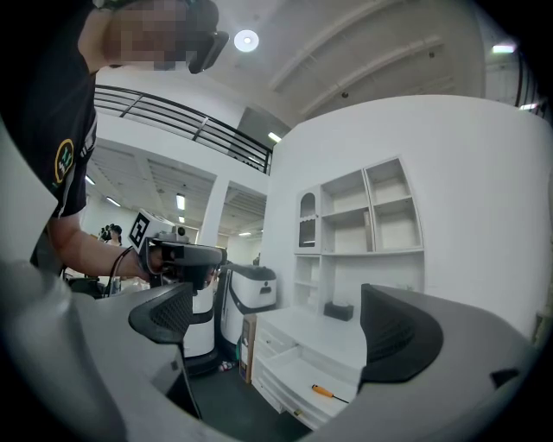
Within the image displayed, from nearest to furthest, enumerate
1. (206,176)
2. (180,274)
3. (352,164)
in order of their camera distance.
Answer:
1. (180,274)
2. (352,164)
3. (206,176)

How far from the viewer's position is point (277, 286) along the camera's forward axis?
159.3 cm

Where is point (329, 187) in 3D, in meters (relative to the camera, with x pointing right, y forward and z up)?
(0.523, 1.185, 0.330)

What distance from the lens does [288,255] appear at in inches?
63.22

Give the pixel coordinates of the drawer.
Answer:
[298, 380]

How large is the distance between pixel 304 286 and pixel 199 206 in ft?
11.484

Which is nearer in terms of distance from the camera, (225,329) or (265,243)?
(225,329)

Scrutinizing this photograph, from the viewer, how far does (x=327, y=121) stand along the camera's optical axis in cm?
163.4

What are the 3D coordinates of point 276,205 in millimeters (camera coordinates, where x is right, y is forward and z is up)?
(10, 2100, 259)

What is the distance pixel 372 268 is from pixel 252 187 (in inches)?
80.65

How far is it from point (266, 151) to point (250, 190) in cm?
122.4

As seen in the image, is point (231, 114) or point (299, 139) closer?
point (299, 139)

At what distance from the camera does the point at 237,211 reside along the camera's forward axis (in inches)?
146.79

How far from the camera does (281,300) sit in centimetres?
146.6

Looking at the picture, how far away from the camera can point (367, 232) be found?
0.765 metres

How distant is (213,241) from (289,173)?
1554 millimetres

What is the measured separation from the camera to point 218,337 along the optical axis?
1.117 m

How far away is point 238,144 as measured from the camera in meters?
2.496
